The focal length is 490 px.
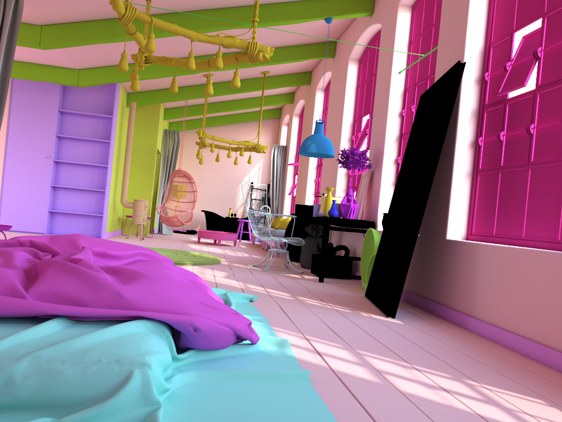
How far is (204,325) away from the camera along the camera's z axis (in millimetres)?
2261

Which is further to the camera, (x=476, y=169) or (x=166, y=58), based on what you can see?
(x=166, y=58)

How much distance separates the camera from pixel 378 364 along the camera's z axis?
2688 millimetres

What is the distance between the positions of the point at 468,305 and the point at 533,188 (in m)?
1.05

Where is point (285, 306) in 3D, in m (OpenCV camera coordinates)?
(0.04, 0.77, 4.14)

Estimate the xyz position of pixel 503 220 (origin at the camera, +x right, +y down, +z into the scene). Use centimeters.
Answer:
(181, 3, 397)

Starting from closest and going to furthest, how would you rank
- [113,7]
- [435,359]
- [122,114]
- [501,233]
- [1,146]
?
[435,359] < [501,233] < [113,7] < [1,146] < [122,114]

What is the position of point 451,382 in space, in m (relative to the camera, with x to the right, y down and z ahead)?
(0.87, 0.84, 2.49)

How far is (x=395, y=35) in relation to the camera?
6171 millimetres

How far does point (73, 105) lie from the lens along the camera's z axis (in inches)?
367

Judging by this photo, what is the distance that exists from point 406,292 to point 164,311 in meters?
3.41

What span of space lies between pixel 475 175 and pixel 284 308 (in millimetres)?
2104

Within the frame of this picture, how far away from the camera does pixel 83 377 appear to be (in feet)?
5.45

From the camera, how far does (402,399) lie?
7.07 ft

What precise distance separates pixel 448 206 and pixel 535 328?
4.98ft

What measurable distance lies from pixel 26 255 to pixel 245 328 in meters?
1.26

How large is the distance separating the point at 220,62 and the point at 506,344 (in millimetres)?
3577

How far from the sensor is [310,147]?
6829 millimetres

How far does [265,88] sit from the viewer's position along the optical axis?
35.8 ft

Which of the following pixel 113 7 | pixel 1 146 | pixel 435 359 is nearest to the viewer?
pixel 435 359

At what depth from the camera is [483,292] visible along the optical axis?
3766mm

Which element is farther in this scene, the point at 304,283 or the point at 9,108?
the point at 9,108

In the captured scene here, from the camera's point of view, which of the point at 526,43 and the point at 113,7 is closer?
the point at 526,43
